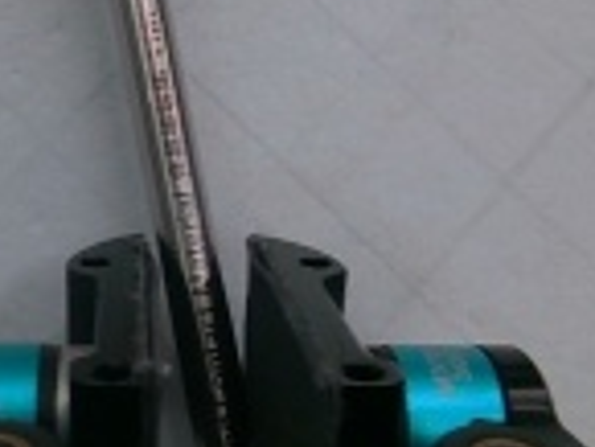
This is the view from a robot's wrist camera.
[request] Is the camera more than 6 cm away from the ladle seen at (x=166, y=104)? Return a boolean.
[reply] true
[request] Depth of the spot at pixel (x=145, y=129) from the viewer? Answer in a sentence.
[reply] I'd estimate 9.9 cm.
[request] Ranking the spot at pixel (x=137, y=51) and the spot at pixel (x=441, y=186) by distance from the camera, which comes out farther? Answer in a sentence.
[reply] The more distant is the spot at pixel (x=441, y=186).
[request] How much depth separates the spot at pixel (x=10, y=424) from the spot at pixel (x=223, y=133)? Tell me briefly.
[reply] Around 5.4 cm, I think.
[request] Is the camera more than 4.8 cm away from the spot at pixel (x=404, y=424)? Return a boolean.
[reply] true
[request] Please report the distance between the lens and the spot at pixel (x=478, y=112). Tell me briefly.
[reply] 13.1 cm from the camera.
